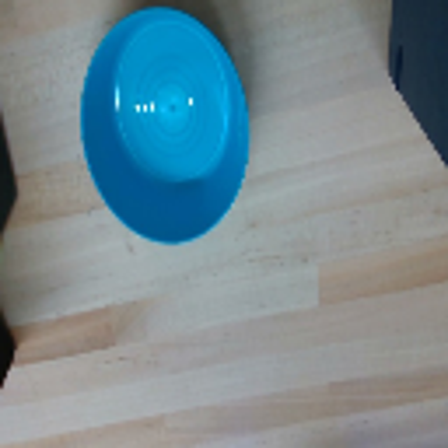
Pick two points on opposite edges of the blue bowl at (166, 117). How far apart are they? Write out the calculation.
Actual span ≈ 12.1 cm
Edges: (82, 126), (246, 126)
Apparent span = 246 - 82 = 164 px
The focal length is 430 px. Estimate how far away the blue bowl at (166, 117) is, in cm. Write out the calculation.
Depth = focal length · actual span / apparent span = 430 · 12.1 / 164 = 31.7 cm
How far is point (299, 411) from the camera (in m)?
0.445
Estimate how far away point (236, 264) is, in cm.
38.4
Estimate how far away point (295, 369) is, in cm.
42.5
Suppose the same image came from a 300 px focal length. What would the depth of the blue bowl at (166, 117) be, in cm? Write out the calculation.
Depth = focal length · actual span / apparent span = 300 · 12.1 / 164 = 22.1 cm
